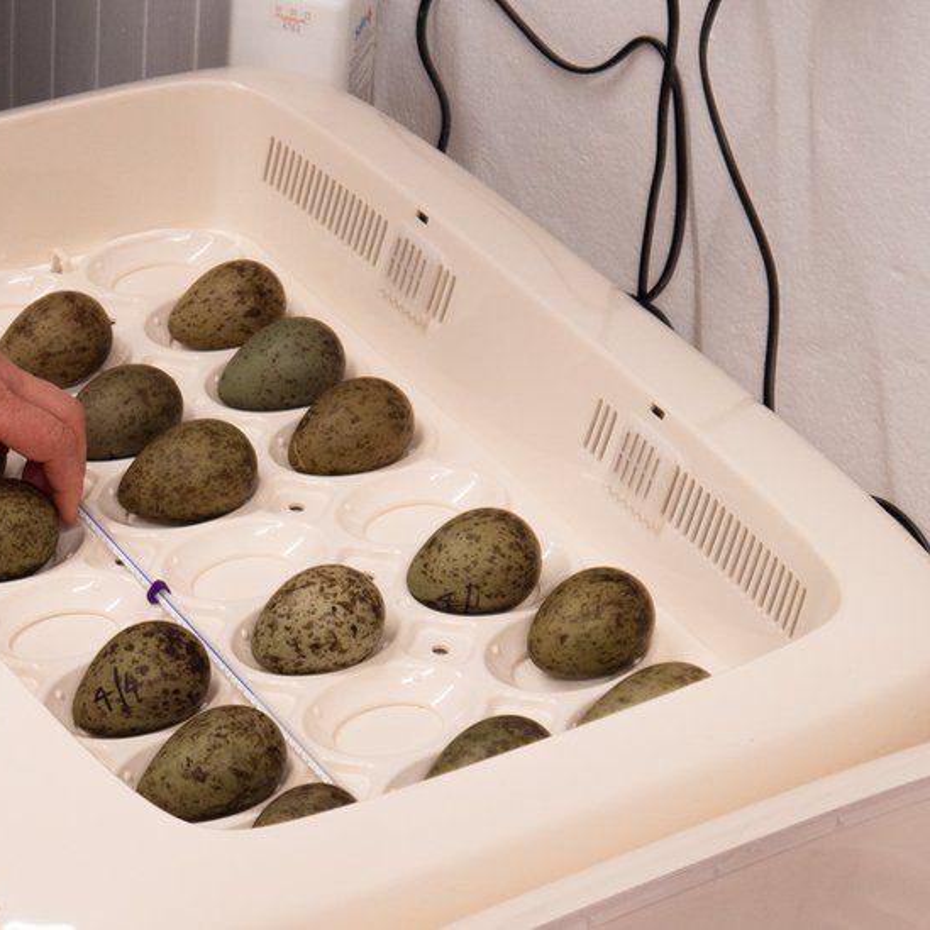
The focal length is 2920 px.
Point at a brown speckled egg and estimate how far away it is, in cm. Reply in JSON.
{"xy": [215, 764], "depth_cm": 118.8}
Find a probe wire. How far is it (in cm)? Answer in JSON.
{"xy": [212, 653], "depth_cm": 127.5}
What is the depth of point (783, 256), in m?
1.391
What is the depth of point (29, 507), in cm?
131.0
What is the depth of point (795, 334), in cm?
139.4
